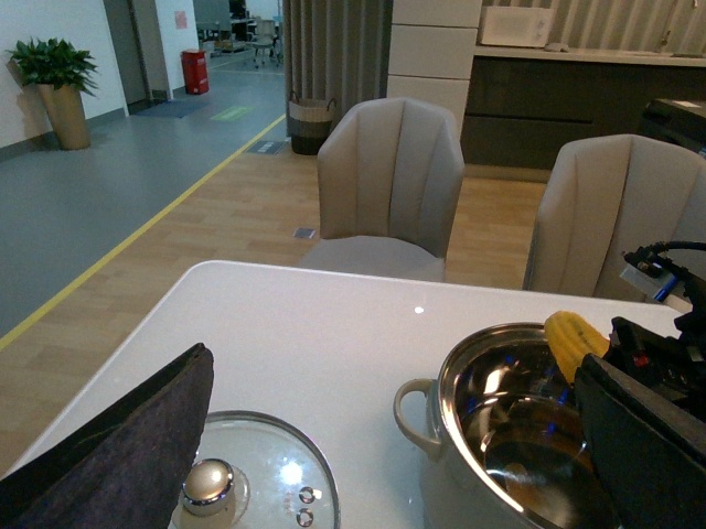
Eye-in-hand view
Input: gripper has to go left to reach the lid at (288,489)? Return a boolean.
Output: True
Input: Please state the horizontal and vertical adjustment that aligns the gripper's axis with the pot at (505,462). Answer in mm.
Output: Right: 143 millimeters, then down: 310 millimeters.
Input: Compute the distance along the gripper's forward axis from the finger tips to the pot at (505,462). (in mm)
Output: Around 202 millimeters.
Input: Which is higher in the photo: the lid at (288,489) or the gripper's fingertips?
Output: The gripper's fingertips.
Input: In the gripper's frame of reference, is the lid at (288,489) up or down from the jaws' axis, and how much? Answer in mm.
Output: Down: 342 millimeters.
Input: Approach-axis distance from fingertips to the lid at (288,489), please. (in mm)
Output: Around 195 millimeters.
